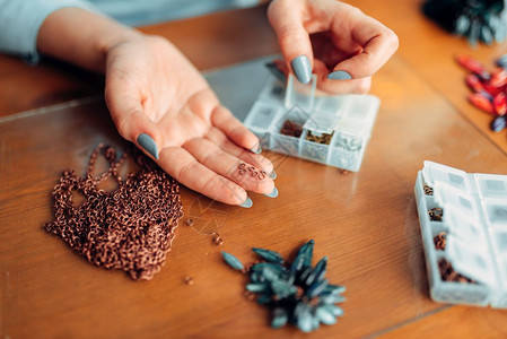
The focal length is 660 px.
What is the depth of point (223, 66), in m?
0.61
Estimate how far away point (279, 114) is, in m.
0.53
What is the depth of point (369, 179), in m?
0.50
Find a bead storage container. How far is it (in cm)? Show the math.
Pixel: (313, 123)
Edges: (251, 110), (369, 135)
Size in pixels = √((369 - 251)² + (135 - 110)²) = 121 px
True size ≈ 9.5 cm
Distance = focal length × true size / size in pixels = 660 × 9.5 / 121 = 51.8 cm
